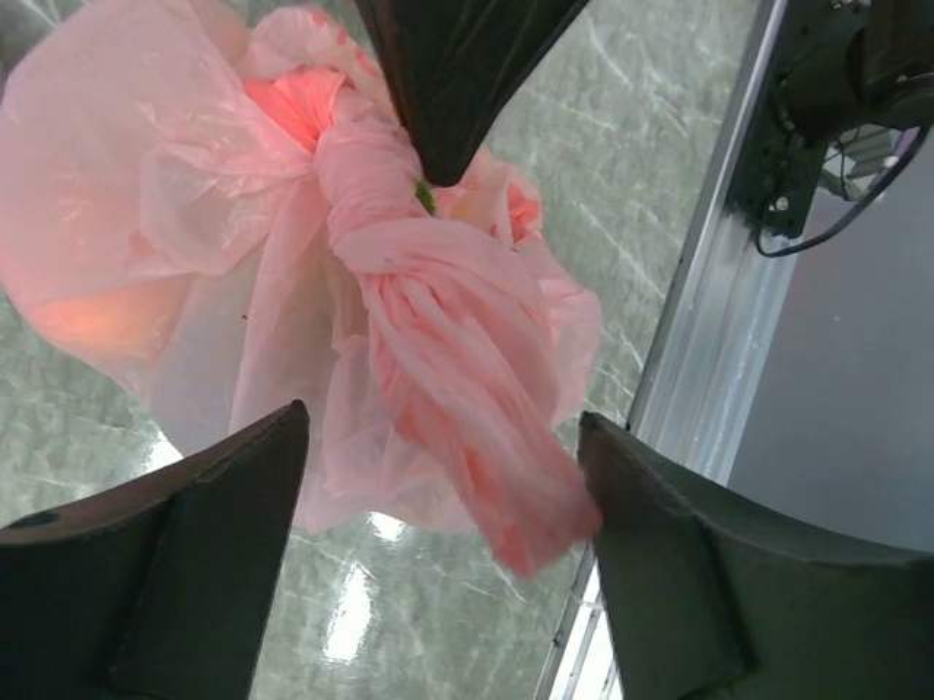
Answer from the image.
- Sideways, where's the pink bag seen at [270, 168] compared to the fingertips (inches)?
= 2.4 to the left
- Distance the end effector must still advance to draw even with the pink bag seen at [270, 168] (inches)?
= 3.5
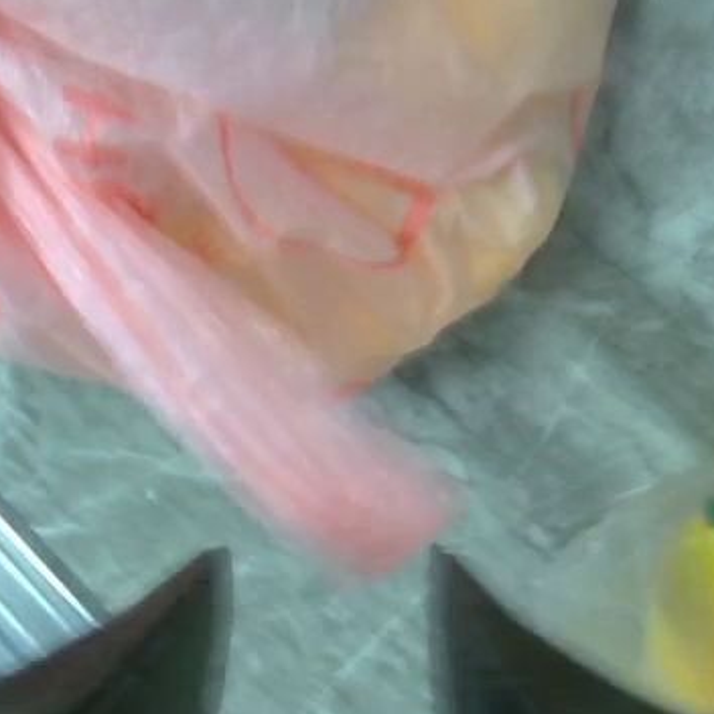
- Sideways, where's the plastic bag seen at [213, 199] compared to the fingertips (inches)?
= 1.0 to the left
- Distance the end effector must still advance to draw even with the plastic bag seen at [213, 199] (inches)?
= 2.9
